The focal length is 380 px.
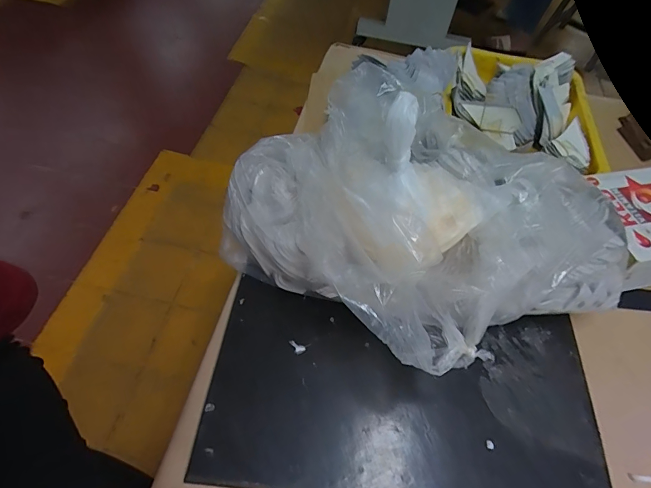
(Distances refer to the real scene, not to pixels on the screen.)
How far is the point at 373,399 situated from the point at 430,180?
174mm

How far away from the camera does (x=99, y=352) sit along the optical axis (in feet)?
3.308

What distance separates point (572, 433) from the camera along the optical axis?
29.7cm

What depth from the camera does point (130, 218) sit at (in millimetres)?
1207

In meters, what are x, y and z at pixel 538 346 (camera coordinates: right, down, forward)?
(0.185, 0.089, 0.334)

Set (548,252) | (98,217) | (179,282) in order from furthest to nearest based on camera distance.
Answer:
1. (98,217)
2. (179,282)
3. (548,252)

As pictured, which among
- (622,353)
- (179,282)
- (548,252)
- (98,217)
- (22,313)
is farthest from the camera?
(98,217)

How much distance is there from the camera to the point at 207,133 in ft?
4.550

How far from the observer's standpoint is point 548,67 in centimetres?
50.4

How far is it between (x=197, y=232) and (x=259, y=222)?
0.938 m

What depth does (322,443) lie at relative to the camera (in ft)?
0.923

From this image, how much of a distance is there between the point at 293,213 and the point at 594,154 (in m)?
0.388

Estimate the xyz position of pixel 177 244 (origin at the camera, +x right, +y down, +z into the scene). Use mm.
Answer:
(-453, 3, 1177)

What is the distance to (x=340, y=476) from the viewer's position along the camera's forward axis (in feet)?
0.885

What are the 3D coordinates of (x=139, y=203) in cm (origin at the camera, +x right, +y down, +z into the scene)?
(-59.8, -13.1, 123.3)

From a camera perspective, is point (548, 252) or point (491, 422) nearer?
point (548, 252)

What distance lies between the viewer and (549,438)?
0.294 meters

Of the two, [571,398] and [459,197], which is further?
[571,398]

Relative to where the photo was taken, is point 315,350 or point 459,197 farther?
point 315,350

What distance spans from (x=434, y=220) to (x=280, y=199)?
12.3 centimetres

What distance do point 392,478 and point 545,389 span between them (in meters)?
0.147

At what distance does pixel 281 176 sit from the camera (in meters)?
0.315

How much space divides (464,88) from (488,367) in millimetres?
374
